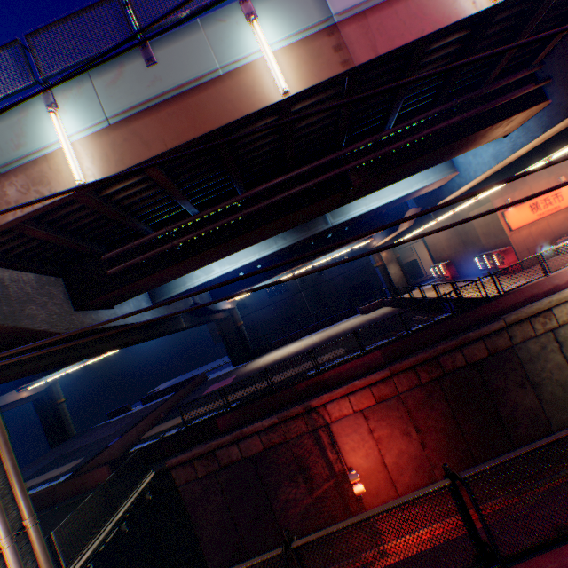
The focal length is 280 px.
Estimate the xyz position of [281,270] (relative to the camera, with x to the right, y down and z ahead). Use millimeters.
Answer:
(-206, -1275, 26328)

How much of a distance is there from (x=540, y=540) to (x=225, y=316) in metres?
32.4

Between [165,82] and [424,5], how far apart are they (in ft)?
19.9

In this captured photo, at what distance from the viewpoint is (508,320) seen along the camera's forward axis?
13.8 metres

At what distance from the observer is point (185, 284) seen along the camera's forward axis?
15.3 meters

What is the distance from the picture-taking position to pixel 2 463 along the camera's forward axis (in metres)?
6.66

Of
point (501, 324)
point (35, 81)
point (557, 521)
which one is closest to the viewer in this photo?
point (557, 521)

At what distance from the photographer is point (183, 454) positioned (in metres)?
14.2

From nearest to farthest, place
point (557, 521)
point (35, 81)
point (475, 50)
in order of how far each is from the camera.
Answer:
point (557, 521)
point (35, 81)
point (475, 50)

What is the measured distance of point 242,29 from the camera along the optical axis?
646 cm

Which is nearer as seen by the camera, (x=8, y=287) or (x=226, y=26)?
(x=226, y=26)

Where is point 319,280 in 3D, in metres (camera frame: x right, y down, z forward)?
(6.16, -0.68, 48.69)

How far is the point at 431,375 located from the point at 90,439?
1280 inches

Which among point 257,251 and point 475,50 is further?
point 257,251

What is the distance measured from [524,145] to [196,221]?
1275 cm

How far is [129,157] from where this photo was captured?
6.47 meters

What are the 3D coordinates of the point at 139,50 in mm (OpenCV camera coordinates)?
(-3307, -5362, 6512)

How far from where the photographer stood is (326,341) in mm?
27188

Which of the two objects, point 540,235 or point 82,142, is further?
point 540,235

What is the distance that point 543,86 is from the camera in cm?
950

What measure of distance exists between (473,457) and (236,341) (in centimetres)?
2693

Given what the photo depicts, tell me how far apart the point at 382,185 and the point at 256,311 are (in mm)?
38206

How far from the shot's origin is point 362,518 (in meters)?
3.61
